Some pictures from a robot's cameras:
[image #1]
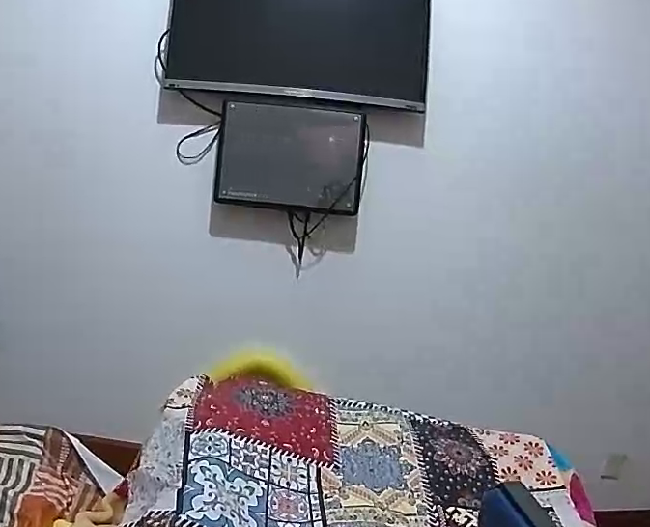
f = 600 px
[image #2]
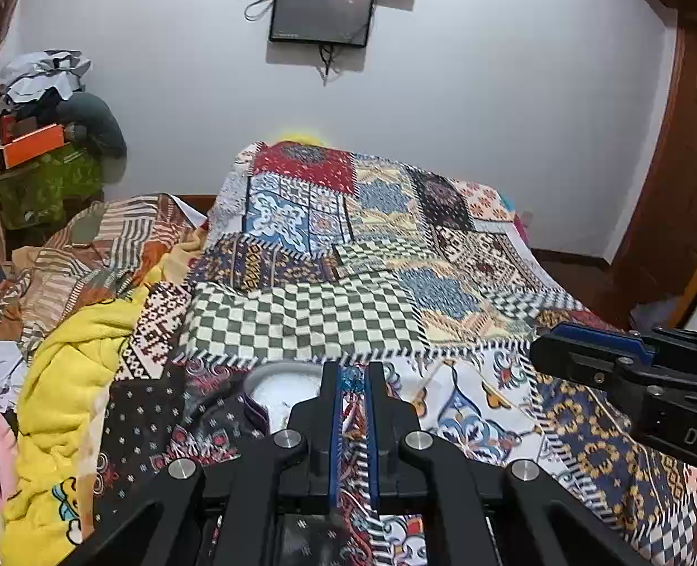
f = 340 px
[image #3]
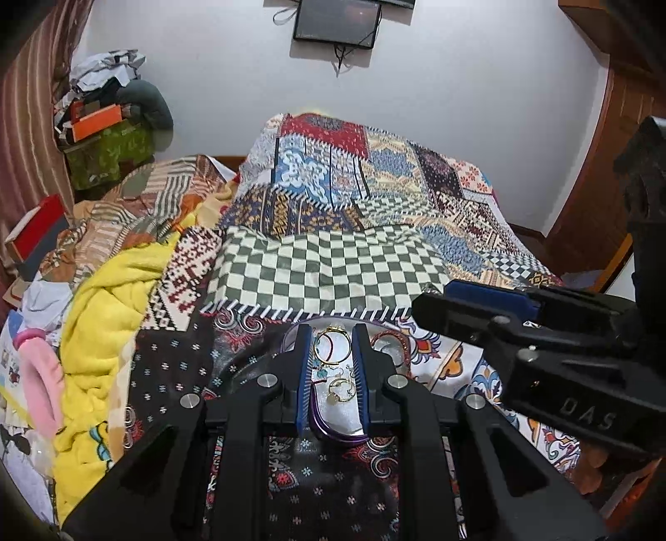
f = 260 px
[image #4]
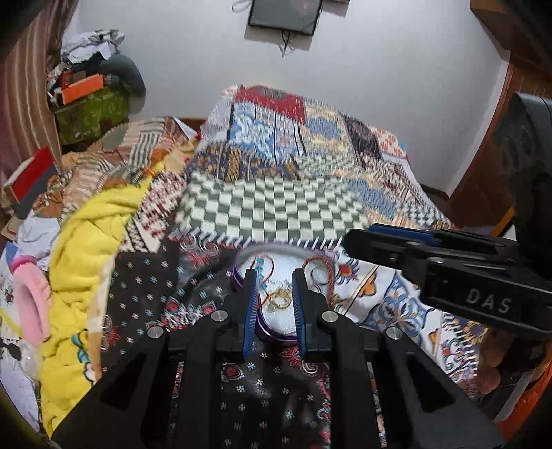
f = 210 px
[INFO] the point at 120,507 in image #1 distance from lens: 0.78 m.
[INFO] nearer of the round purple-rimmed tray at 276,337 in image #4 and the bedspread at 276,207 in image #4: The round purple-rimmed tray.
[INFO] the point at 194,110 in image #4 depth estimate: 1.28 m.
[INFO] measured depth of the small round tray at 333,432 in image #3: 0.13 m.
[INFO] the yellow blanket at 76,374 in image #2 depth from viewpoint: 0.30 m.
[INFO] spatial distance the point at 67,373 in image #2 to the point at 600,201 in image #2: 2.49 m.
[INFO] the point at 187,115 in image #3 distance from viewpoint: 1.11 m.
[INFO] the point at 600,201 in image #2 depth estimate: 1.72 m.
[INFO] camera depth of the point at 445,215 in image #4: 1.67 m.
